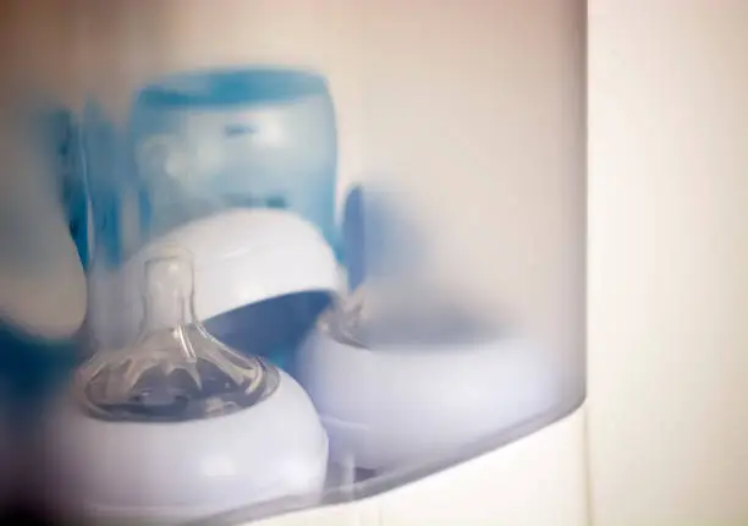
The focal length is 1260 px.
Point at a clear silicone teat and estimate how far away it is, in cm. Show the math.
Location: (171, 361)
Opposite edges: (78, 371), (274, 368)
Span in pixels = √((274 - 78)² + (371 - 368)²) = 196 px
Physical span ≈ 5.4 cm
Distance from the camera = focal length × physical span / span in pixels = 1260 × 5.4 / 196 = 34.7 cm
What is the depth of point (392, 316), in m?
0.37
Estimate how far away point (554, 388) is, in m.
0.40
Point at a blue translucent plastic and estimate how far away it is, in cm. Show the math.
Location: (235, 144)
Opposite edges: (132, 147), (335, 142)
Span in pixels = √((335 - 132)² + (147 - 142)²) = 203 px
Physical span ≈ 5.6 cm
Distance from the camera = focal length × physical span / span in pixels = 1260 × 5.6 / 203 = 34.8 cm
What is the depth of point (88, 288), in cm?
34.5
